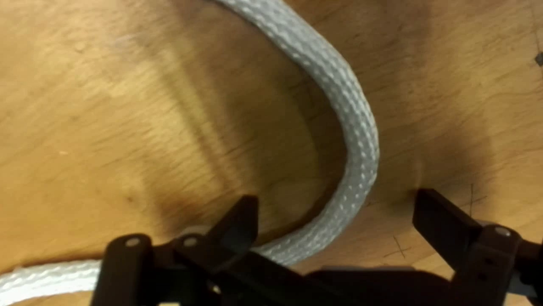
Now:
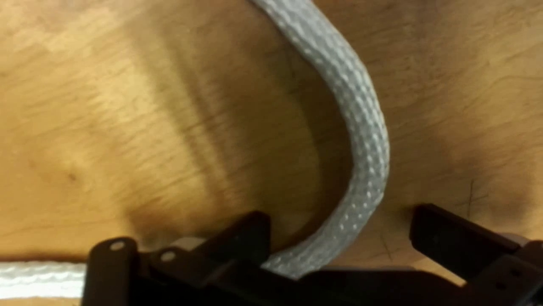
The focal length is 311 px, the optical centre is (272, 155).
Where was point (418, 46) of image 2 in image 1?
[419, 73]
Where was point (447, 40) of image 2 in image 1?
[443, 67]
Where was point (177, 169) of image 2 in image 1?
[217, 187]
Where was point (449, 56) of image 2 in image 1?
[445, 80]
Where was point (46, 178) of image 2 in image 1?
[107, 201]
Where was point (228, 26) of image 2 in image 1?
[258, 68]
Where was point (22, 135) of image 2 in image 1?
[89, 167]
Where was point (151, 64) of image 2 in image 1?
[194, 103]
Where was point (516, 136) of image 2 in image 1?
[509, 143]
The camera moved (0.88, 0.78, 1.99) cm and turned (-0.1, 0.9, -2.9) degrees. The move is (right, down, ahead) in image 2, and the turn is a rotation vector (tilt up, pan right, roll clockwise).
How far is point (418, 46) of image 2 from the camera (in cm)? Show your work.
Same point in image 1: (419, 73)
Lens distortion: small
Corrected for the turn = (419, 73) rotated by (0.1, -0.9, 2.9) degrees = (417, 80)
Shift in y = 80 - 46 = 34 px
Pixels from centre = 80 - 155 = -75 px
Depth = (focal length · move down - pixels from centre · move ahead) / shift = (311 · 0.78 - (-75) · 1.99) / 34 = (242.58 - (-149.25)) / 34 = 391.83 / 34 = 11.5 cm
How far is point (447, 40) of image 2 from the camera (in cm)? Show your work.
Same point in image 1: (443, 67)
Lens distortion: small
Corrected for the turn = (443, 67) rotated by (0.1, -0.9, 2.9) degrees = (441, 76)
Shift in y = 76 - 40 = 36 px
Pixels from centre = 76 - 155 = -79 px
Depth = (focal length · move down - pixels from centre · move ahead) / shift = (311 · 0.78 - (-79) · 1.99) / 36 = (242.58 - (-157.21)) / 36 = 399.79 / 36 = 11.1 cm
